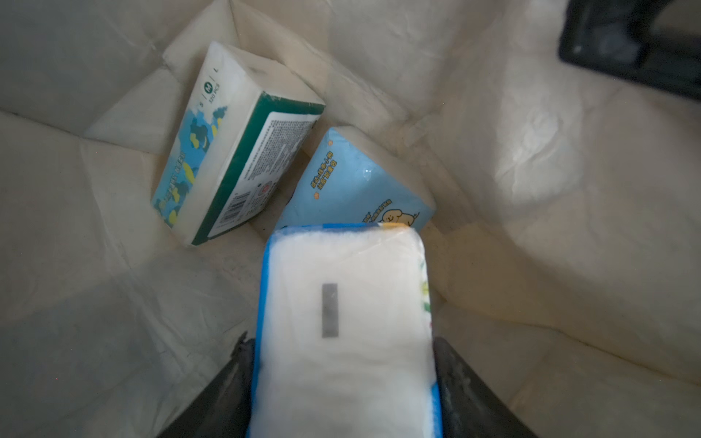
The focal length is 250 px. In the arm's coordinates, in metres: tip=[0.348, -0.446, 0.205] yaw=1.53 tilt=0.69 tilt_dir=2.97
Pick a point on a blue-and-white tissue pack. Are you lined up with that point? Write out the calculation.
Blue-and-white tissue pack: pixel (344, 371)
Going straight down, the gripper lands at: (347, 352)
Error right in the picture: about -0.002 m
Error up in the picture: about 0.000 m
Picture right, in the arm's axes = (cos(yaw), sin(yaw)) = (cos(1.53), sin(1.53)) = (0.041, 0.999)
Picture up, in the arm's axes = (-sin(yaw), cos(yaw)) = (-0.999, 0.041)
Move = error right * picture right + error up * picture up = -0.002 * (0.041, 0.999) + 0.000 * (-0.999, 0.041) = (0.000, -0.002) m
Goal = tip + move = (0.348, -0.446) + (0.000, -0.002) = (0.348, -0.448) m
Distance to move = sqrt(0.000^2 + (-0.002)^2) = 0.002 m
Lined up (within 0.02 m)? 0.002 < 0.02, so yes
